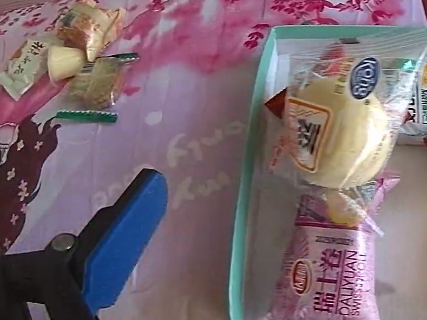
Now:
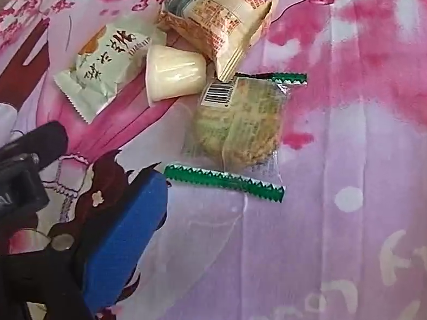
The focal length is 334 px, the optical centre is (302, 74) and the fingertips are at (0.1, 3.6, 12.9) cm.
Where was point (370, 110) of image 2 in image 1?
[173, 68]
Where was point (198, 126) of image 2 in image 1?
[74, 87]
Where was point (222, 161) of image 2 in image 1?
[84, 104]
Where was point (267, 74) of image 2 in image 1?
[115, 55]
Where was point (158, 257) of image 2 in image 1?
[51, 167]
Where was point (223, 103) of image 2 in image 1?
[88, 72]
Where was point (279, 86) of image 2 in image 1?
[121, 61]
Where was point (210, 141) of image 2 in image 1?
[78, 93]
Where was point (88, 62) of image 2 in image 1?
[16, 64]
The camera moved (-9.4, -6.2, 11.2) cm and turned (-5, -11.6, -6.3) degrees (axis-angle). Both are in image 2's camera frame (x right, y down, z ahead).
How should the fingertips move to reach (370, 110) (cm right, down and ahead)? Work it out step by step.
Match in image 1: (173, 68)
Lens distortion: too large to triangulate
Depth ~ 19.0 cm
Right of the camera = (x - centre x) * depth / focal length = (370 - 302) * 19.0 / 334 = 3.9 cm
Down from the camera = (y - centre y) * depth / focal length = (110 - 74) * 19.0 / 334 = 2.0 cm
Offset = (right, down, depth) - fingertips = (3.9, 2.0, 19.0) - (0.1, 3.6, 12.9) = (3.8, -1.6, 6.1) cm
Is that point where the fingertips would close? no
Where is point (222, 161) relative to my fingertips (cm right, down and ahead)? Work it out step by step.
Match in image 1: (84, 104)
Lens distortion: noticeable, but triangulation still works here
With the camera's turn undone = (84, 104) rotated by (5, 11.6, 6.3) degrees = (170, 55)
Disparity in y = 55 - 161 = -106 px
Pixels from centre = 55 - 74 = -19 px
Depth = (focal length * move down - pixels from centre * move ahead) / disparity = (334 * (-6.2) - (-19) * 11.2) / (-106) = (-2070.8 - (-212.8)) / (-106) = -1858 / (-106) = 17.5 cm
Right of the camera ~ -4.4 cm
Down from the camera ~ 4.8 cm
Offset = (right, down, depth) - fingertips = (-4.4, 4.8, 17.5) - (0.1, 3.6, 12.9) = (-4.5, 1.2, 4.6) cm
Is that point where the fingertips would close? no
